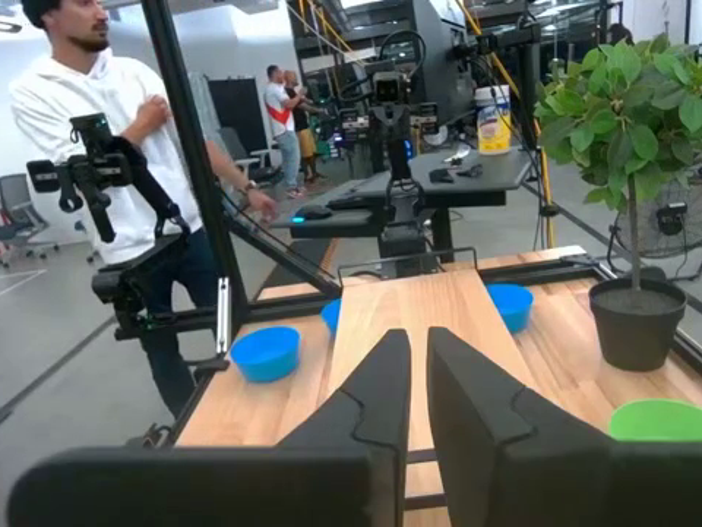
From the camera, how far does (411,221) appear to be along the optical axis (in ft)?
3.131

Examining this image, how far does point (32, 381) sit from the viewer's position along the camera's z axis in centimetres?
269.3

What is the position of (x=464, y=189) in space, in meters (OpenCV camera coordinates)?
(0.288, -0.186, 1.187)

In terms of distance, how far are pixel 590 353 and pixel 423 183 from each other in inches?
27.60

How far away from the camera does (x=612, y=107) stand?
18.99 inches

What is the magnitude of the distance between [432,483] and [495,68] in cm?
138.7

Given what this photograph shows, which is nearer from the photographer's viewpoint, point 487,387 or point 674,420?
point 487,387

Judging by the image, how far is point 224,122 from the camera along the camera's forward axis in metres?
5.011

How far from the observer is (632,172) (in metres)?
0.486

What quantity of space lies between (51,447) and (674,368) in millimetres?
2381

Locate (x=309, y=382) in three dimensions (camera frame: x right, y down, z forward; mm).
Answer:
(-65, 188, 750)

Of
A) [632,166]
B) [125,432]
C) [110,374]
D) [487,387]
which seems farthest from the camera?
[110,374]

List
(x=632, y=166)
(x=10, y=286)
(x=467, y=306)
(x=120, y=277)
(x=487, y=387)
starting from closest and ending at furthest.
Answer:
(x=487, y=387) < (x=632, y=166) < (x=467, y=306) < (x=120, y=277) < (x=10, y=286)

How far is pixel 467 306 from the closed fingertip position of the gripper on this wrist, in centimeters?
49.8

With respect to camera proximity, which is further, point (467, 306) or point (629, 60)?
point (467, 306)

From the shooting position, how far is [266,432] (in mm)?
657

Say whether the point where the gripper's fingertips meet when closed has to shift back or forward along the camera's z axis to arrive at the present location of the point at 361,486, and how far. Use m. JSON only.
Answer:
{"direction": "back", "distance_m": 0.074}

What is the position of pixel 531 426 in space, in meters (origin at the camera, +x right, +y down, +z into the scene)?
(0.024, 0.022, 0.062)

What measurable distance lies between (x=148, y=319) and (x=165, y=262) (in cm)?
16.9

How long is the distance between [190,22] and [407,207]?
4736 millimetres

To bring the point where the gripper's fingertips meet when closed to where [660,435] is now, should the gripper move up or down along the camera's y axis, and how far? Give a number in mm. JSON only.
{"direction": "down", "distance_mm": 172}

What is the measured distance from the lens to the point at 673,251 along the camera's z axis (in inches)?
102.58

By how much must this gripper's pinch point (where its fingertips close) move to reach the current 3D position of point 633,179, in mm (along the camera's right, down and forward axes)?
(293, -111, 390)

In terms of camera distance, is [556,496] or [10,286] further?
[10,286]

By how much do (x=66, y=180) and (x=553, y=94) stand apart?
2.861ft

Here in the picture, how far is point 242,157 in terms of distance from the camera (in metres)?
4.889

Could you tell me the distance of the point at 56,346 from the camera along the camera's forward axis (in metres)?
3.094
